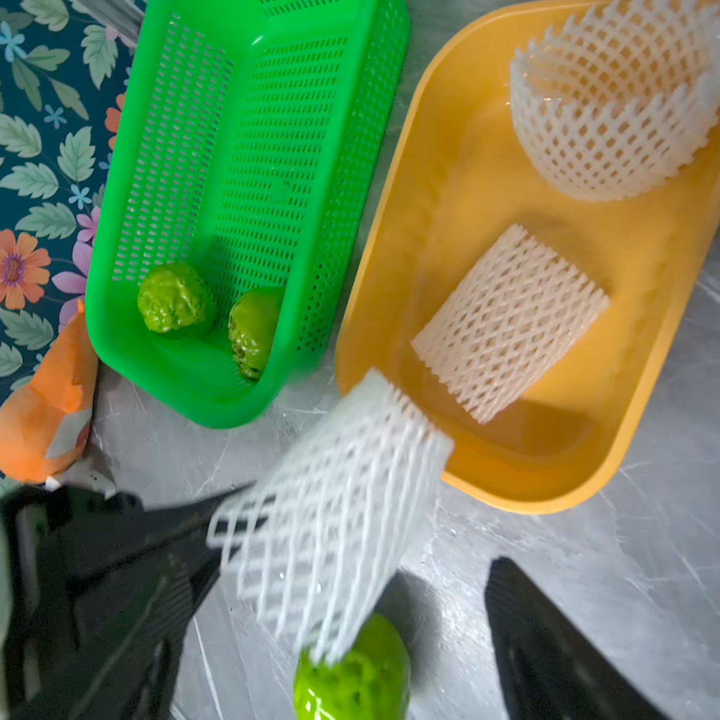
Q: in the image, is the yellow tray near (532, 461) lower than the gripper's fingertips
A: No
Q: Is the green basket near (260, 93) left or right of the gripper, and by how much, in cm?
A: 7.1 cm left
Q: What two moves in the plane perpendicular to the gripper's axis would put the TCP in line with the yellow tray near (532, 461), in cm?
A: 12.7 cm right and 8.1 cm down
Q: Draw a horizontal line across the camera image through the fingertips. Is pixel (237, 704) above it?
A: No
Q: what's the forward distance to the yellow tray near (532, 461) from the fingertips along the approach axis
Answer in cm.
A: 13.4 cm
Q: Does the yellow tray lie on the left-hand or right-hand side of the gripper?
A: Right
